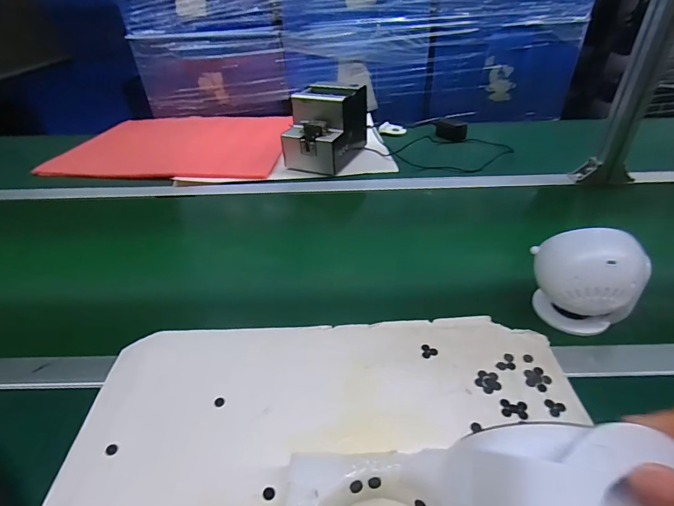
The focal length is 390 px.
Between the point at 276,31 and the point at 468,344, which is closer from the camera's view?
the point at 468,344

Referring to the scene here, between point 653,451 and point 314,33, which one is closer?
point 653,451

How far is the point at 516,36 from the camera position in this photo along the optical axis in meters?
1.071

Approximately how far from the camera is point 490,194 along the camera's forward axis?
1.233m

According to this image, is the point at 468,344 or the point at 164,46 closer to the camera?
the point at 468,344

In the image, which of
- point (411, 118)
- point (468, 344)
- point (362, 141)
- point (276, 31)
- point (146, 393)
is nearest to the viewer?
point (146, 393)

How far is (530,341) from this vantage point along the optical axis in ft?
1.478

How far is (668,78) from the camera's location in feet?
3.897

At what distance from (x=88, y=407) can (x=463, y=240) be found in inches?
44.06

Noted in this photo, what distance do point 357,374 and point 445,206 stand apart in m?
0.930

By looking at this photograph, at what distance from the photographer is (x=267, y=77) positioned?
113.0cm

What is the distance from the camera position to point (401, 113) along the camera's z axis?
1213 mm

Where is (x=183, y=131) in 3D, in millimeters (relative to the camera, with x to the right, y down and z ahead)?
(-436, -345, 1108)

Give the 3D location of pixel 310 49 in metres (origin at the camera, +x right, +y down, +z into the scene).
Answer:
(-0.074, -0.569, 1.092)

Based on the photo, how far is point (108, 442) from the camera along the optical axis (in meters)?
0.371

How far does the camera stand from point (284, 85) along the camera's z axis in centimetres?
115.3

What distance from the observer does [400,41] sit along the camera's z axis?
41.77 inches

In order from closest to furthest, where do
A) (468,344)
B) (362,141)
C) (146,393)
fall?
(146,393), (468,344), (362,141)

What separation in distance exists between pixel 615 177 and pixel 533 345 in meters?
0.530

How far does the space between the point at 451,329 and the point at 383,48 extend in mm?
888

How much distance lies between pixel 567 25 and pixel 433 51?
0.361 metres

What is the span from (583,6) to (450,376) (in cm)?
111.6

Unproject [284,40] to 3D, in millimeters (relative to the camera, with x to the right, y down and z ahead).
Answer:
(-144, -585, 1073)
